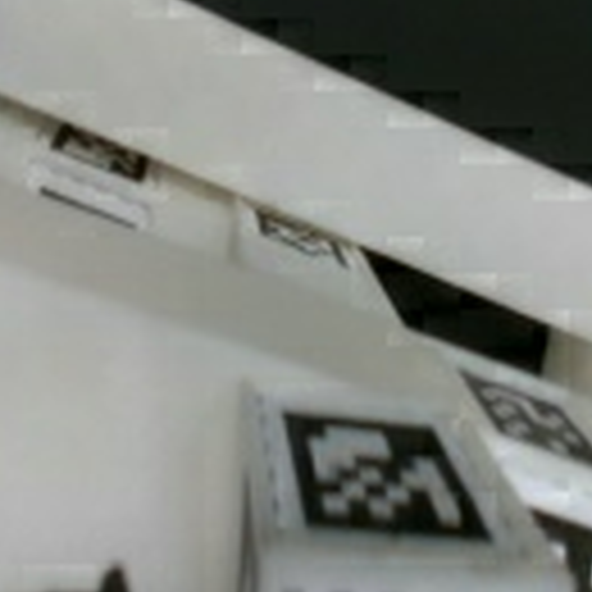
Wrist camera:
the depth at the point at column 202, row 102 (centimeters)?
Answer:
15.4 centimeters
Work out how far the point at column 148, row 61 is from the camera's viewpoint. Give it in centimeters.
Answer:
15.2 centimeters
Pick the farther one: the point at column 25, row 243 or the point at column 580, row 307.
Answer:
The point at column 580, row 307
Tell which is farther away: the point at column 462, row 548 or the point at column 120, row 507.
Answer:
The point at column 120, row 507
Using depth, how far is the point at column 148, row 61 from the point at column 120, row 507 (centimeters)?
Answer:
7.5 centimeters
